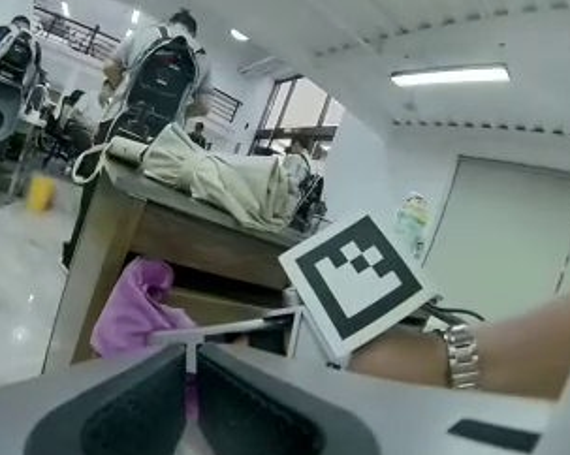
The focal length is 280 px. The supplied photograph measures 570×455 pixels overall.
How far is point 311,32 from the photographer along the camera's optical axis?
9.783 ft

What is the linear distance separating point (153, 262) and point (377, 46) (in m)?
3.443

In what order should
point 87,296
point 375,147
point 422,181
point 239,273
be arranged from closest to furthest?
point 87,296 < point 239,273 < point 422,181 < point 375,147

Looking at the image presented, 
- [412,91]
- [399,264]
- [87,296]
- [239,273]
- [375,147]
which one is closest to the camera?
[399,264]

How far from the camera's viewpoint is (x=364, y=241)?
7.04 inches

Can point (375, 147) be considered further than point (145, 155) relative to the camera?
Yes

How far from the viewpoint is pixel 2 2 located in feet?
4.042

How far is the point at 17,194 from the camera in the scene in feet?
5.950

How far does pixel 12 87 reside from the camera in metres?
1.232

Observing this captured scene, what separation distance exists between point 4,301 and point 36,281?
0.266 meters

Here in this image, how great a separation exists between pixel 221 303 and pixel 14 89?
226.6cm

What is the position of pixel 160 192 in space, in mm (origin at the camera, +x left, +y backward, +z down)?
(112, -241, -32)

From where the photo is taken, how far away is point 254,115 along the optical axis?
528.9 centimetres

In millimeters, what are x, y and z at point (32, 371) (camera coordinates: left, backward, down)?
(748, -615, 495)

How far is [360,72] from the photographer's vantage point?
133.59 inches

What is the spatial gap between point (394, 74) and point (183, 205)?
329.1cm

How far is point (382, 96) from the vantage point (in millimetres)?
3870

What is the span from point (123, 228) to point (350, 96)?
14.183 feet

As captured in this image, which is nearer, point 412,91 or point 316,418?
point 316,418

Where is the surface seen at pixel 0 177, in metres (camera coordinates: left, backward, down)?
(2.398, -1.612, -0.416)

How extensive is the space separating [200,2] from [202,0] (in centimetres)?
2.9

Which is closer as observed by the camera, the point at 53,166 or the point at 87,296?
the point at 87,296

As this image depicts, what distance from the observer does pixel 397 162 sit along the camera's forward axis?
4499 mm
